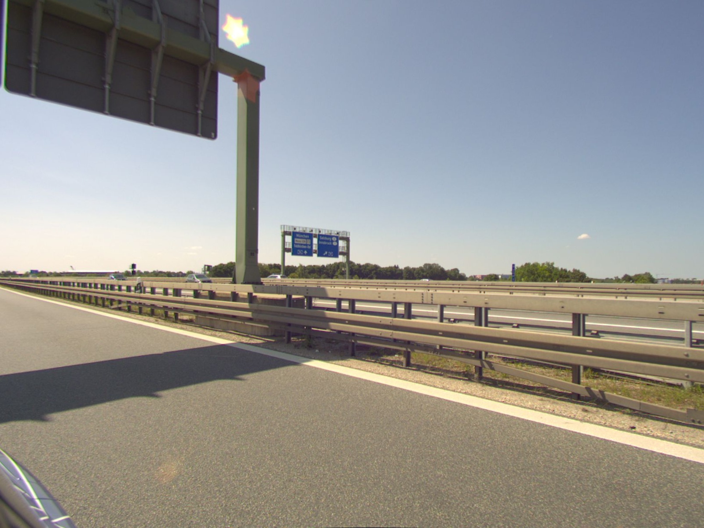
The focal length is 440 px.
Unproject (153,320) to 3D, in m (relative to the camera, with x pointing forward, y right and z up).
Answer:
(14.38, -6.39, -1.77)

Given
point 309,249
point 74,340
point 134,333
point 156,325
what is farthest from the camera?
point 309,249

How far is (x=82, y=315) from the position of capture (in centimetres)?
1595

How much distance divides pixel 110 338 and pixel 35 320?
6.30 metres

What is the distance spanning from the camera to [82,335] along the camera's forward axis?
35.3 feet

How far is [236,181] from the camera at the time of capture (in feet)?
41.1

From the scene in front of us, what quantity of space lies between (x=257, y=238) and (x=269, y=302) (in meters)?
2.53

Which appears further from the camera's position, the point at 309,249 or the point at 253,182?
the point at 309,249

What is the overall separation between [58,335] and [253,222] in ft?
17.7

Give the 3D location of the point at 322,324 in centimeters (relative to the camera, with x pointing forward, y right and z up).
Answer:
(789, -54, -104)

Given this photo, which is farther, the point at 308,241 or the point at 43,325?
the point at 308,241

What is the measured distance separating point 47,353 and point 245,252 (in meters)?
5.05

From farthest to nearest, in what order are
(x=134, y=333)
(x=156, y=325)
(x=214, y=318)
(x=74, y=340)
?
(x=156, y=325) → (x=214, y=318) → (x=134, y=333) → (x=74, y=340)

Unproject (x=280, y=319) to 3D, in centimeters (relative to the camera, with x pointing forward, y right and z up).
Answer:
(893, -147, -109)

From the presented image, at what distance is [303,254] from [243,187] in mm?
67277

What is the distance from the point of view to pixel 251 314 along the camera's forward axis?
983 centimetres

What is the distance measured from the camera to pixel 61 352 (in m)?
8.45

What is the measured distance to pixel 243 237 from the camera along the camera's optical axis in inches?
480

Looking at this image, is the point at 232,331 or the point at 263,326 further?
the point at 232,331

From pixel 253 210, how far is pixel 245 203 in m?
0.31

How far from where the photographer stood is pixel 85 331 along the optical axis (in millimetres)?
11603

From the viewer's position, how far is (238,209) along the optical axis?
40.6ft

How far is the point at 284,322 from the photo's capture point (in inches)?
350
